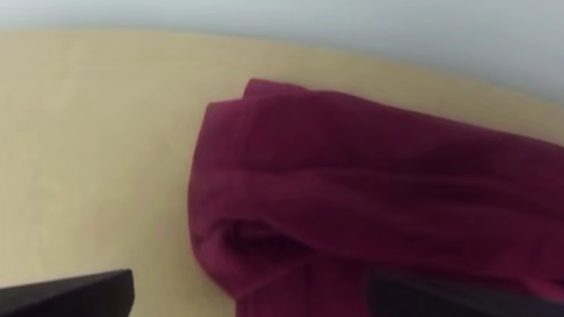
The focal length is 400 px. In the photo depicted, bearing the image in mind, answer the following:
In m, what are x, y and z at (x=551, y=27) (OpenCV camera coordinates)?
(0.339, -0.166, 0.403)

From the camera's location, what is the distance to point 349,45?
419 mm

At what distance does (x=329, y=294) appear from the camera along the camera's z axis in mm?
165

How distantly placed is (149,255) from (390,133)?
0.451 ft

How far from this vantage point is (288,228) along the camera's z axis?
15.9cm

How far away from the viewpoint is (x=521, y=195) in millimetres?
214

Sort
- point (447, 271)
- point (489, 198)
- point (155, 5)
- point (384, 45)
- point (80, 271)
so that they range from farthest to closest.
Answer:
point (384, 45)
point (155, 5)
point (489, 198)
point (447, 271)
point (80, 271)

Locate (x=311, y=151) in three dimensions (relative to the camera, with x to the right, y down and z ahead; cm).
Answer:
(1.4, -0.3, 18.7)

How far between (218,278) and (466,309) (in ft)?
0.366

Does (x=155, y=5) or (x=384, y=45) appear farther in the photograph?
(x=384, y=45)

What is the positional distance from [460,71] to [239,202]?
39.6 cm

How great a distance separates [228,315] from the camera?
15.0 centimetres

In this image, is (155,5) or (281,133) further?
(155,5)

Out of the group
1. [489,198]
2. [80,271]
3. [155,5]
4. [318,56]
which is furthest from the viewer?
[155,5]

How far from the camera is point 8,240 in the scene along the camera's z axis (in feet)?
0.479

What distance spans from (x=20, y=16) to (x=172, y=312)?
38.1cm

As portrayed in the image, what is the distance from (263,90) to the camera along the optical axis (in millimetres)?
231

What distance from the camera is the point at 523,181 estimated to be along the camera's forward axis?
0.224 metres

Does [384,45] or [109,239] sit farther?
[384,45]

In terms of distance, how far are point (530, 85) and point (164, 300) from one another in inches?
20.82

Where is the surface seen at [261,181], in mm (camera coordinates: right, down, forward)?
(-8, 9, 163)

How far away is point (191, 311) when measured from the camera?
14.8 centimetres

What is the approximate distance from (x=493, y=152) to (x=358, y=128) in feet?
0.325
